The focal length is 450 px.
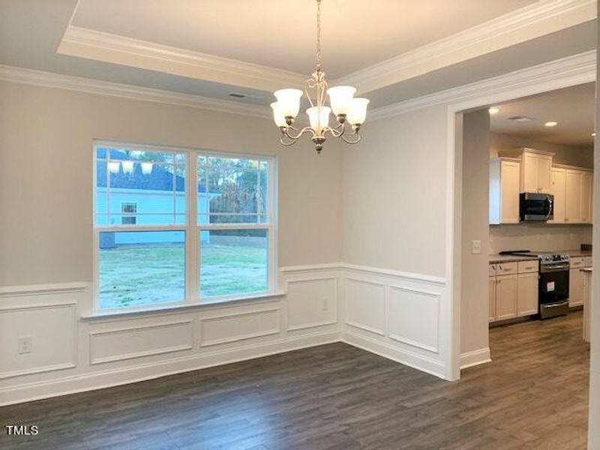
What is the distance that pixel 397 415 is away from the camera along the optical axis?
3.33m

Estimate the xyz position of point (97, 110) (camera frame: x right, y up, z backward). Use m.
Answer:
(-1.70, 0.96, -3.78)

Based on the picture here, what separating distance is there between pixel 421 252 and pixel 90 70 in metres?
3.24

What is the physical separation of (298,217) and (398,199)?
43.2 inches

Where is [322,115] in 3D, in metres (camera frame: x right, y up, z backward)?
(0.14, 0.67, -2.77)

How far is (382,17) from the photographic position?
2.95 meters

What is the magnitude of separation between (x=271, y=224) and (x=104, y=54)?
7.44 ft

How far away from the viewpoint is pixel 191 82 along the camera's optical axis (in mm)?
3729

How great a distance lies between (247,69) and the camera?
387cm

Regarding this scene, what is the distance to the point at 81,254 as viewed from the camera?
3740 millimetres

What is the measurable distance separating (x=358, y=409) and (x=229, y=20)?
2.95 meters

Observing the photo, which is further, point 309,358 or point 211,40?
point 309,358

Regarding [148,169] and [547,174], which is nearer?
[148,169]

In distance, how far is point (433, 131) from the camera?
13.7ft

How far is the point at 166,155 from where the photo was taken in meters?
4.20

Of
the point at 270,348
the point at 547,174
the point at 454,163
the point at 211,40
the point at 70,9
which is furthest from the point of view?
the point at 547,174

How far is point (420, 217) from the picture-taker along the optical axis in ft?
14.1

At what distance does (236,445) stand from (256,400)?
675mm

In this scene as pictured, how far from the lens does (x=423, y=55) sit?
3498 millimetres

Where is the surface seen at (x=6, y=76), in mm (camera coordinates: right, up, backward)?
(-2225, 1123, -3406)

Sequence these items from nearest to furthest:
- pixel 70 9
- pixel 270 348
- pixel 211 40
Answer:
pixel 70 9, pixel 211 40, pixel 270 348

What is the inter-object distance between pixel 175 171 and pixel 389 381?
2.76m
